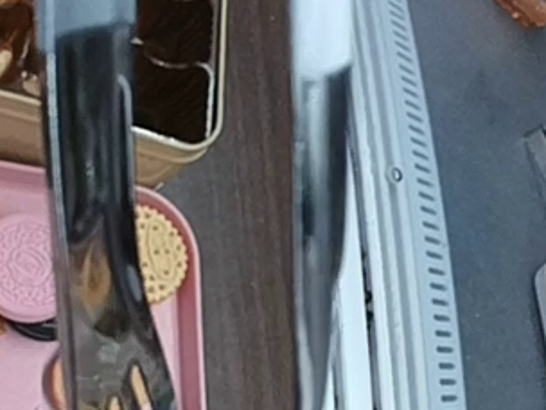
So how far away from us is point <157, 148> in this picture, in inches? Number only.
9.8
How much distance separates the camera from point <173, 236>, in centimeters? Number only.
28.4
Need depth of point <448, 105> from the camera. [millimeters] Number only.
488
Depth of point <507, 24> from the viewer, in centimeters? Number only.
63.0
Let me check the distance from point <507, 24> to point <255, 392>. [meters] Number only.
0.525
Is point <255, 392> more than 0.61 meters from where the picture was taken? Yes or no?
no
